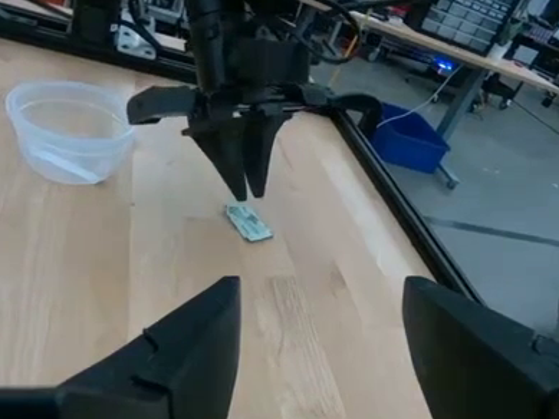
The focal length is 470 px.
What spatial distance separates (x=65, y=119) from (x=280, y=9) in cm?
21.8

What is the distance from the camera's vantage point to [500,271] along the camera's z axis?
2.33 metres

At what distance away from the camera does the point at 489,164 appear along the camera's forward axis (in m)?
3.60

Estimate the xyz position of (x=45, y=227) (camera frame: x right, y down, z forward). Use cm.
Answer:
(-17.6, 1.4, 34.6)

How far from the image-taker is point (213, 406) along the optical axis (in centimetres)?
7.9

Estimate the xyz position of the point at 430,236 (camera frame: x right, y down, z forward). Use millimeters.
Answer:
(164, 29, 507)

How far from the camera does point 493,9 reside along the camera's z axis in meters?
2.53

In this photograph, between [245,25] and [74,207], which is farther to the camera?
[74,207]

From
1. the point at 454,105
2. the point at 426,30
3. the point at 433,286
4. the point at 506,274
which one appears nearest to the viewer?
the point at 433,286

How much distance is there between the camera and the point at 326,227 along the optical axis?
484mm

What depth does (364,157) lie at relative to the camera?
643 millimetres

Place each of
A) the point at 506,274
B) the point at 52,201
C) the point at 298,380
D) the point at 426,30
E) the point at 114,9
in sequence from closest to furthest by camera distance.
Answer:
the point at 298,380
the point at 52,201
the point at 114,9
the point at 506,274
the point at 426,30

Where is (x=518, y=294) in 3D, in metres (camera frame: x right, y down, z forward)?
(1.137, 0.410, 2.207)

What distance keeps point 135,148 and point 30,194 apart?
13.1 cm

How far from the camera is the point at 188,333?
74 mm

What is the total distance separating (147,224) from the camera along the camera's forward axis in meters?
0.39

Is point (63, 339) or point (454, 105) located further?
point (454, 105)

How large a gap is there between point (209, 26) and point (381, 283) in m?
0.27

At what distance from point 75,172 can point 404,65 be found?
16.230ft

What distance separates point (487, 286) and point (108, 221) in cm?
214.2

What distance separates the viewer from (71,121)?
426 mm

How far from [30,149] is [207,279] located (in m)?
0.17

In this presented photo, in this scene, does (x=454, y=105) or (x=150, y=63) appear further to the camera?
(x=454, y=105)
